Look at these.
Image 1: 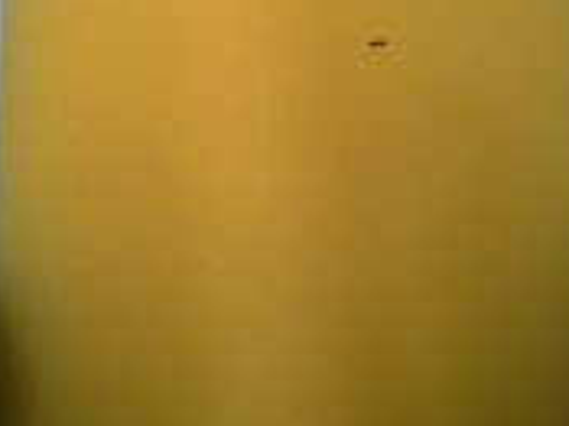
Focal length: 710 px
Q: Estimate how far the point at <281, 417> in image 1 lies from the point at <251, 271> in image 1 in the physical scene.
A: 1.5 cm
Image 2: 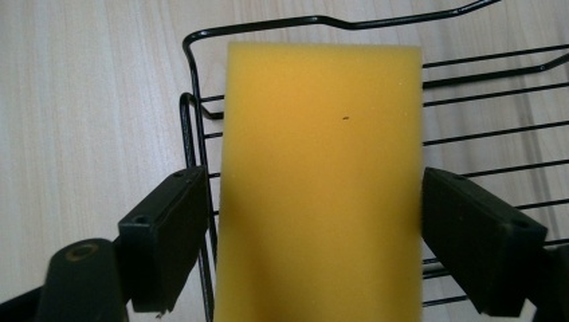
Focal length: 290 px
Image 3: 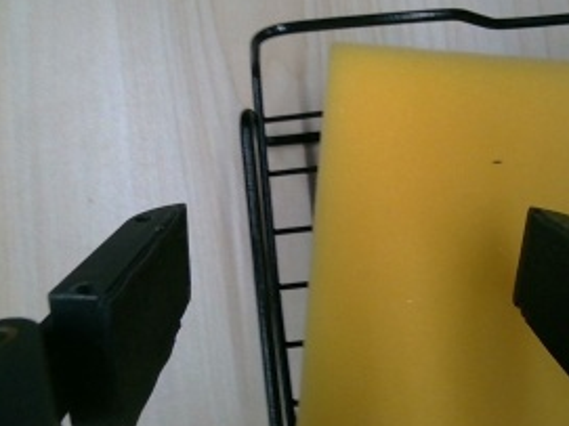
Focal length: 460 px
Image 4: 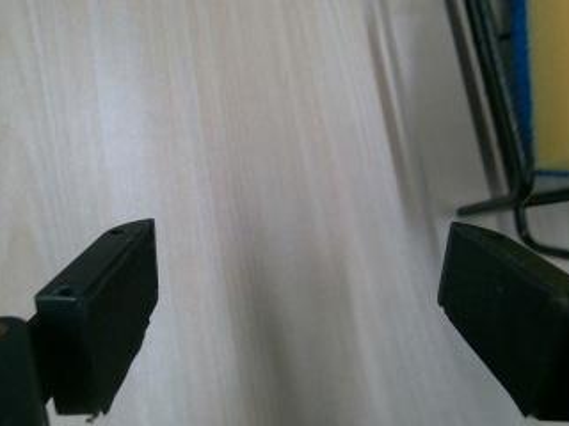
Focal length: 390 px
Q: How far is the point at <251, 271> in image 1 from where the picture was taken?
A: 7.1 cm
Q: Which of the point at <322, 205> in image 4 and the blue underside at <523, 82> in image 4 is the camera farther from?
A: the point at <322, 205> in image 4
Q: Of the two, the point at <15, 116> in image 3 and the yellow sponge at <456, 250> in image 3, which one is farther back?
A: the point at <15, 116> in image 3
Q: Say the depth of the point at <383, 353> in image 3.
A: 10.6 cm
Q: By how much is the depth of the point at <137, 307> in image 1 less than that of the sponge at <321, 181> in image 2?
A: 2.8 cm
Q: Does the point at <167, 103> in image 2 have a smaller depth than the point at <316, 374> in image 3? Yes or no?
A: no
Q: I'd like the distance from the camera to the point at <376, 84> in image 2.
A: 9.9 cm
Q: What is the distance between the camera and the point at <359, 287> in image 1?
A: 7.3 cm
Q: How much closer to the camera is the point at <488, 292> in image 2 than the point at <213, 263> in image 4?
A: 8.4 cm
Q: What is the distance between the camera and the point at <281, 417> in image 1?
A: 7.2 cm
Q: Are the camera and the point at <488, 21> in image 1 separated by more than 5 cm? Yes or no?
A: yes
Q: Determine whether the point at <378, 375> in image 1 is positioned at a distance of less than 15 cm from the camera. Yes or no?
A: yes
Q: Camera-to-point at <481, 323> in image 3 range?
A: 10.4 cm
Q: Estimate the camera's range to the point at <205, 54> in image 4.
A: 15.8 cm
